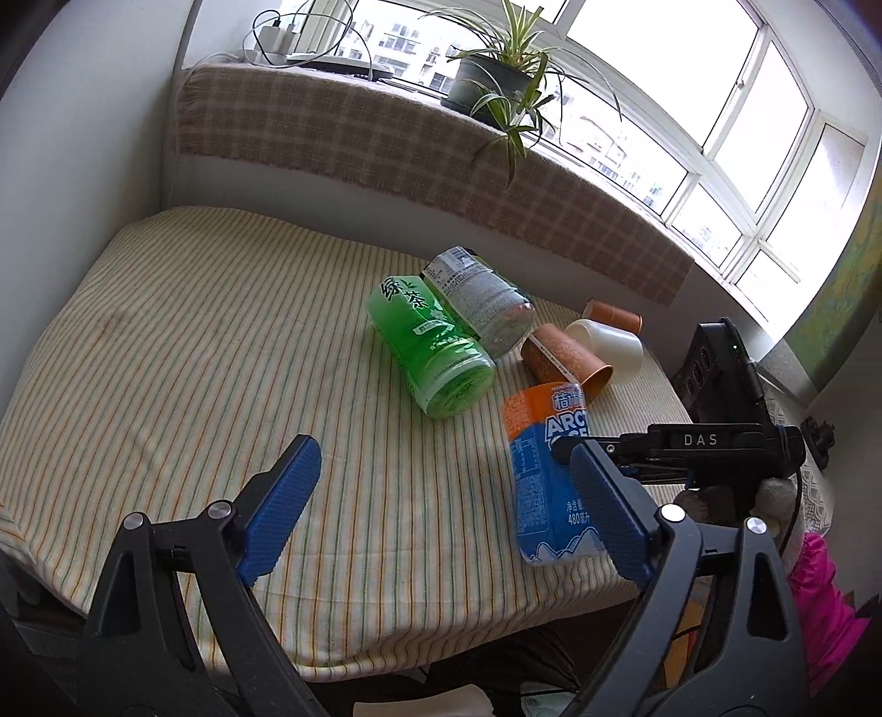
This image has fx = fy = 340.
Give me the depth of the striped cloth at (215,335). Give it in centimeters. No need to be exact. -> 24
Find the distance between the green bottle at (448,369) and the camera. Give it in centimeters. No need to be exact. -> 24
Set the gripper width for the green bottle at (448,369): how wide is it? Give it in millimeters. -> 54
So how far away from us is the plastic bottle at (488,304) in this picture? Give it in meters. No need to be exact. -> 0.29
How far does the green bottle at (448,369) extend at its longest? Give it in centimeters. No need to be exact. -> 13
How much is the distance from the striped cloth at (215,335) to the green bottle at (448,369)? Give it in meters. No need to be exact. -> 0.20
